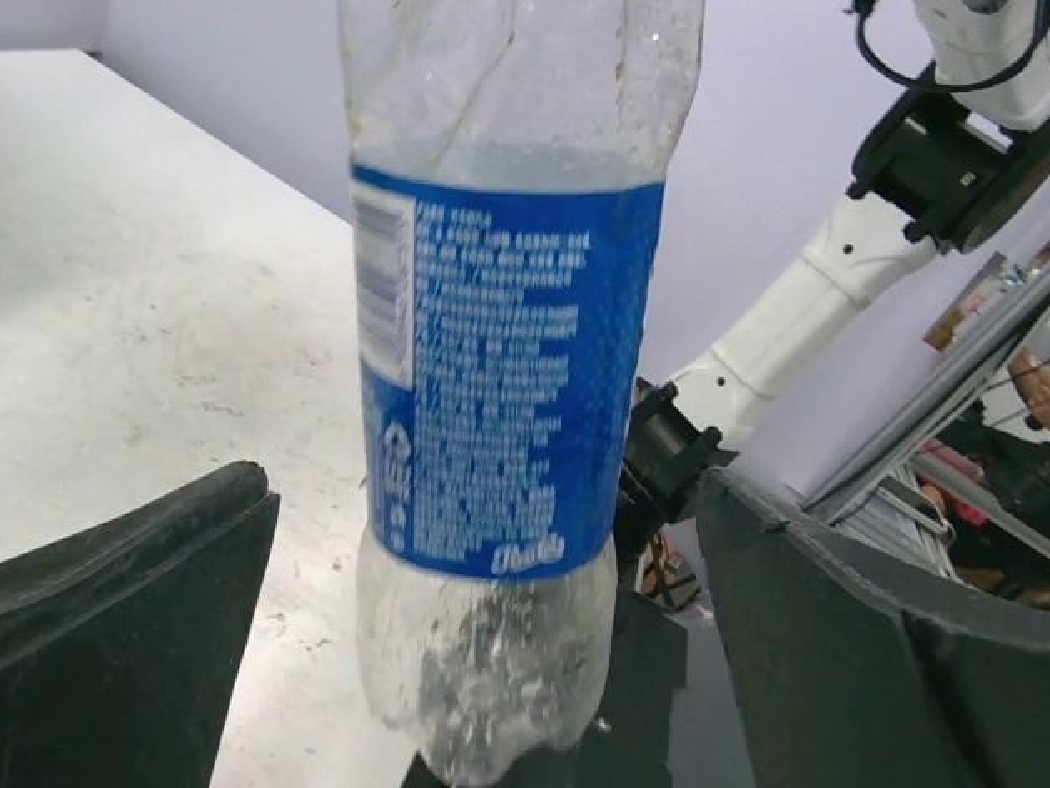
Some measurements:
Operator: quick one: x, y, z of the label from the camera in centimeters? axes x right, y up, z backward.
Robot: (-0.1, 1.9, -11.5)
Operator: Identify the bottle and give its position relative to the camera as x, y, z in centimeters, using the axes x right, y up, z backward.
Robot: (0.2, 4.6, -10.7)
